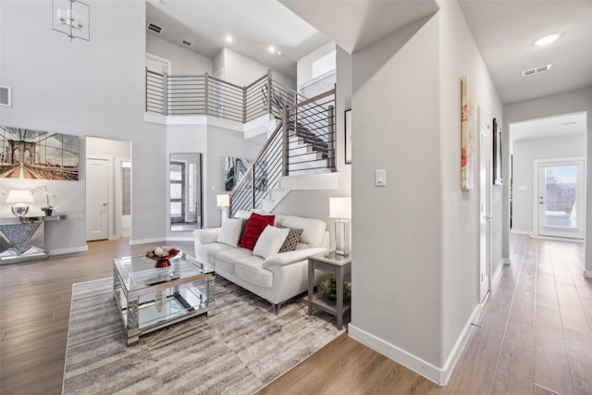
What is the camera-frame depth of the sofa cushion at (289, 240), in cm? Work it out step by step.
Edge pixels: (280, 223), (280, 252)
Physical size parallel to the image plane ≈ 34.5 cm
Size in pixels = 252 − 223 = 29 px
Focal length ≈ 250 px
Distance from the camera = focal length × physical size ÷ size in pixels = 250 × 34.5 ÷ 29 = 297.4 cm
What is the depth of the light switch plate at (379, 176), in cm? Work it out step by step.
Edge pixels: (380, 169), (380, 186)
Physical size parallel to the image plane ≈ 13.1 cm
Size in pixels = 186 − 169 = 17 px
Distance from the camera = focal length × physical size ÷ size in pixels = 250 × 13.1 ÷ 17 = 192.6 cm
